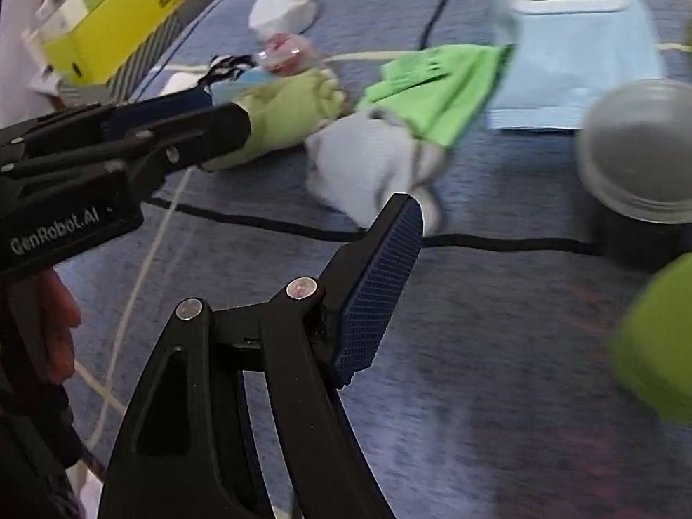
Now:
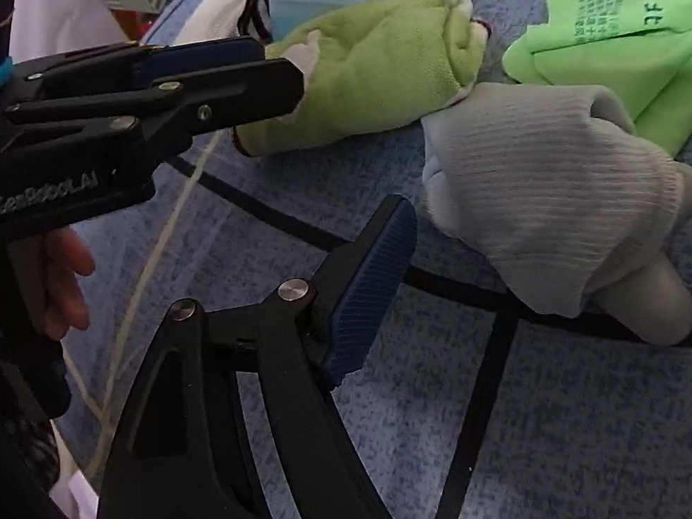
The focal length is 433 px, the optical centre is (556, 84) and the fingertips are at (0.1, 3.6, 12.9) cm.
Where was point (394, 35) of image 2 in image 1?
[289, 96]
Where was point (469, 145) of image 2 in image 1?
[327, 149]
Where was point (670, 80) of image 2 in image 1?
[445, 104]
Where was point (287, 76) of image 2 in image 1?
[236, 117]
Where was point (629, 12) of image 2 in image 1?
[421, 68]
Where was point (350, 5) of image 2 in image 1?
[262, 84]
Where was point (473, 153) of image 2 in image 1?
[329, 153]
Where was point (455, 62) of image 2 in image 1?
[323, 107]
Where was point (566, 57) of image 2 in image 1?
[389, 102]
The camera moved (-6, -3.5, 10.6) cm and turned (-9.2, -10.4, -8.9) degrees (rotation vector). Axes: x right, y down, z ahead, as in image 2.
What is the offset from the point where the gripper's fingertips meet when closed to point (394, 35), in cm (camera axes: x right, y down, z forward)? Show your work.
Same point in image 1: (289, 96)
Lens distortion: too large to triangulate
Estimated depth ~ 13.3 cm
Right of the camera ~ -5.2 cm
Down from the camera ~ -1.6 cm
Offset = (right, down, depth) - fingertips = (-5.2, -1.6, 13.3) - (0.1, 3.6, 12.9) = (-5.3, -5.2, 0.4) cm
Between the fingers? no
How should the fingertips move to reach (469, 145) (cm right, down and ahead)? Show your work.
Same point in image 1: (327, 149)
Lens distortion: noticeable, but triangulation still works here
Without the rotation = (327, 149) rotated by (9.2, 10.4, 8.9) degrees = (419, 49)
Disparity in y = 49 - 145 = -96 px
Pixels from centre = 49 - 84 = -35 px
Depth = (focal length * move down - pixels from centre * move ahead) / disparity = (433 * (-3.5) - (-35) * 10.6) / (-96) = (-1515.5 - (-371)) / (-96) = -1144.5 / (-96) = 11.9 cm
Right of the camera = (x - centre x) * depth / focal length = (469 - 556) * 11.9 / 433 = -2.4 cm
Down from the camera = (y - centre y) * depth / focal length = (145 - 84) * 11.9 / 433 = 1.7 cm
Offset = (right, down, depth) - fingertips = (-2.4, 1.7, 11.9) - (0.1, 3.6, 12.9) = (-2.5, -1.9, -1.0) cm
Between the fingers? no
